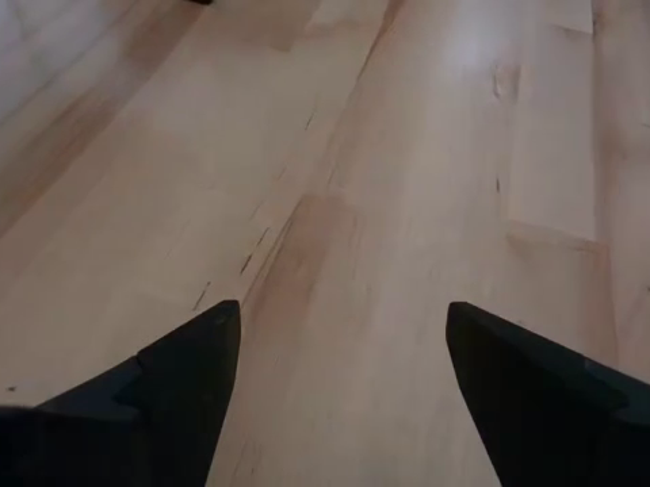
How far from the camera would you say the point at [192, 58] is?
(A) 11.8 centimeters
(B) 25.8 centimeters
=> B
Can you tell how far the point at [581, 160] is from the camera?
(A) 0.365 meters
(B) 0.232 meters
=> B
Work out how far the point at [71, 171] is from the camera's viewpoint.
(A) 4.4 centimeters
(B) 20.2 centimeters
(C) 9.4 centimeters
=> B
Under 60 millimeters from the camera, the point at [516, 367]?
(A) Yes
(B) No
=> B
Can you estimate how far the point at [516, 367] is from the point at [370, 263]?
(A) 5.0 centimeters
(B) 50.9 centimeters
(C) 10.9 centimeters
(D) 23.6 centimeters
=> C
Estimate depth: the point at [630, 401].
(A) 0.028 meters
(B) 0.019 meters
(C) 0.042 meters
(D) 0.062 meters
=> D
